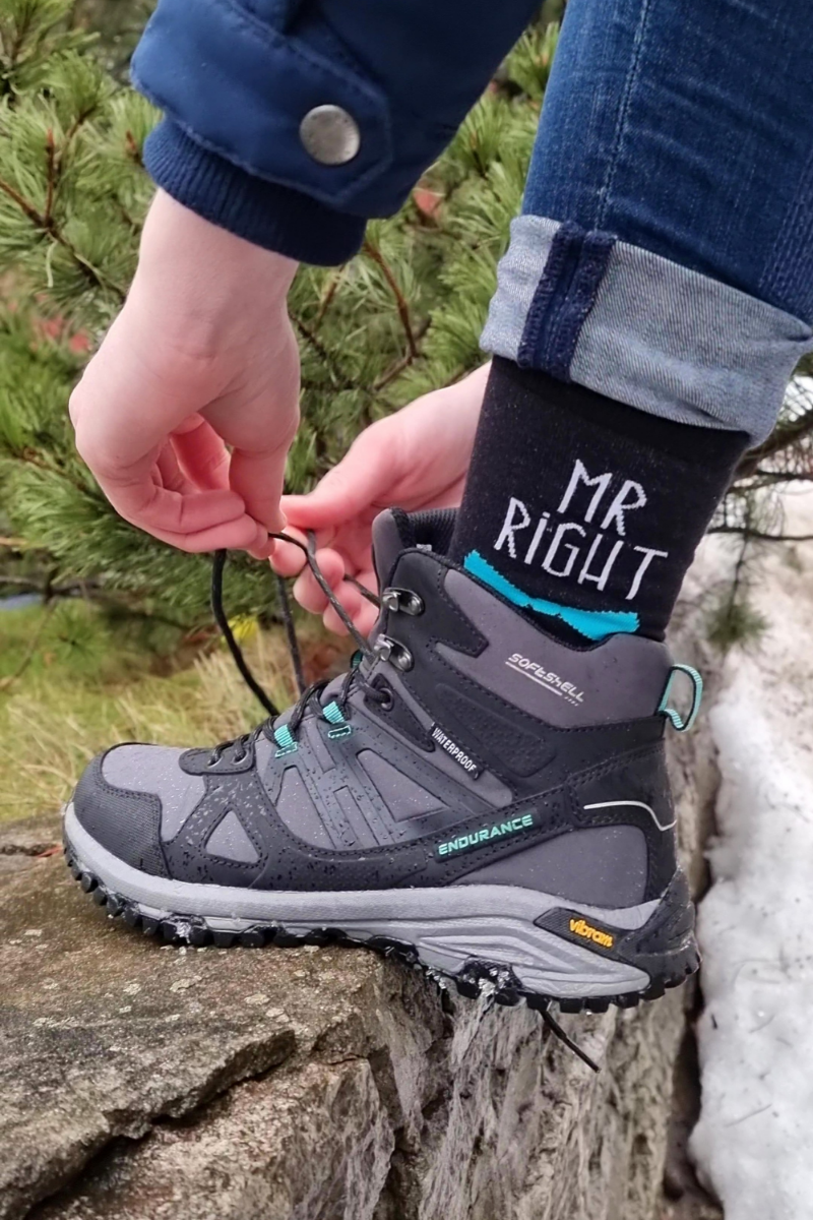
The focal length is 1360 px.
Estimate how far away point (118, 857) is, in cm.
67.5
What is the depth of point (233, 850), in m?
0.660
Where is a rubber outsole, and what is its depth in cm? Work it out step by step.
Location: (386, 947)
Endpoints: (74, 878), (684, 981)
Apparent size = sqrt((684 - 74)^2 + (981 - 878)^2) = 619 px
Real size: about 29.8 cm
Depth = focal length * real size / apparent size = 1360 * 29.8 / 619 = 65.5 cm
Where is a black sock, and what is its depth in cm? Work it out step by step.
Location: (587, 502)
Endpoints: (476, 446), (690, 556)
Apparent size = sqrt((690 - 476)^2 + (556 - 446)^2) = 241 px
Real size: about 10.5 cm
Depth = focal length * real size / apparent size = 1360 * 10.5 / 241 = 59.3 cm
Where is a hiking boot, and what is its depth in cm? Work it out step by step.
Location: (421, 803)
Endpoints: (65, 817), (670, 793)
Apparent size = sqrt((670 - 65)^2 + (817 - 793)^2) = 605 px
Real size: about 28.8 cm
Depth = focal length * real size / apparent size = 1360 * 28.8 / 605 = 64.7 cm
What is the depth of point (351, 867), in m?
0.647
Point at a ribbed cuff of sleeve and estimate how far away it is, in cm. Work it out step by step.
Location: (249, 201)
Endpoints: (144, 147), (354, 252)
Apparent size = sqrt((354 - 144)^2 + (252 - 147)^2) = 235 px
Real size: about 8.9 cm
Depth = focal length * real size / apparent size = 1360 * 8.9 / 235 = 51.5 cm
